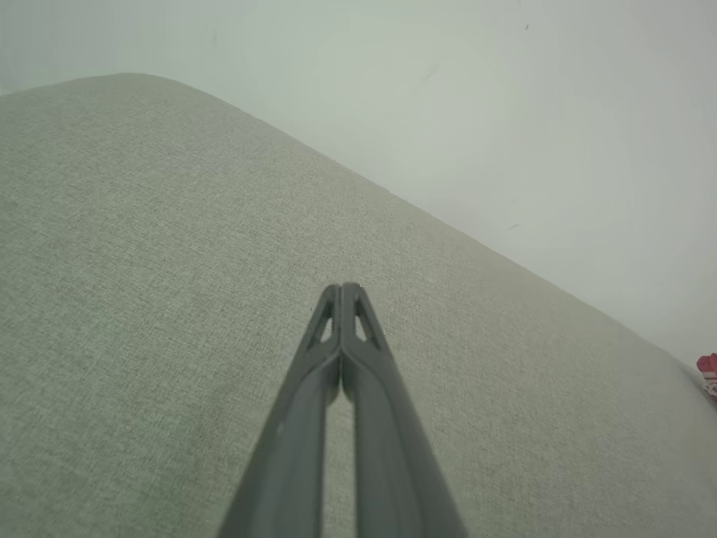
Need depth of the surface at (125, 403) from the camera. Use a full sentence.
The surface at (125, 403) sits 6.1 inches from the camera.
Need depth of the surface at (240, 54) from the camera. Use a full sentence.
The surface at (240, 54) sits 22.9 inches from the camera.
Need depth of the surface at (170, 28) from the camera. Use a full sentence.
The surface at (170, 28) sits 22.4 inches from the camera.
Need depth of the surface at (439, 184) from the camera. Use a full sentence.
The surface at (439, 184) sits 25.9 inches from the camera.
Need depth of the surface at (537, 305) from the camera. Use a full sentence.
The surface at (537, 305) sits 16.8 inches from the camera.
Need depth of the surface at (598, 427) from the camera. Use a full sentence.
The surface at (598, 427) sits 12.2 inches from the camera.
